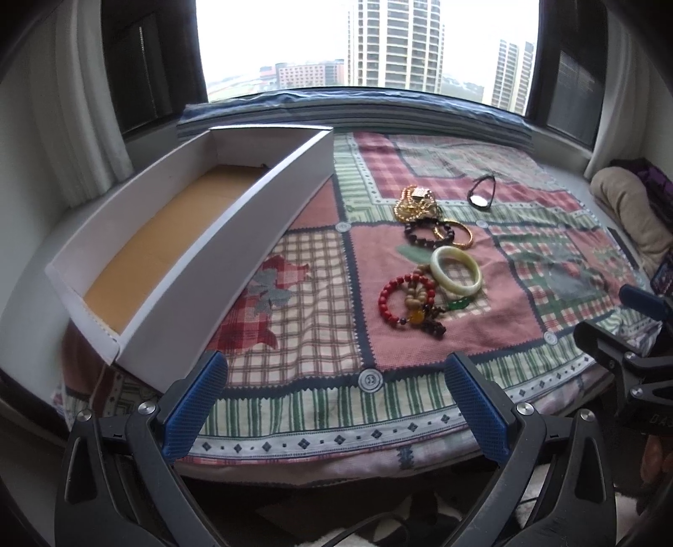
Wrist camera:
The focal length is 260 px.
From the viewpoint of this photo, pixel 286,297 is 11.9 inches away.
Between pixel 257,134 and pixel 408,448, the one more in the foreground is pixel 408,448.
From where the picture was taken, pixel 282,428 is about 7.5 inches away.
Relative to the camera, pixel 316,428 sits at a depth of 7.7 inches.
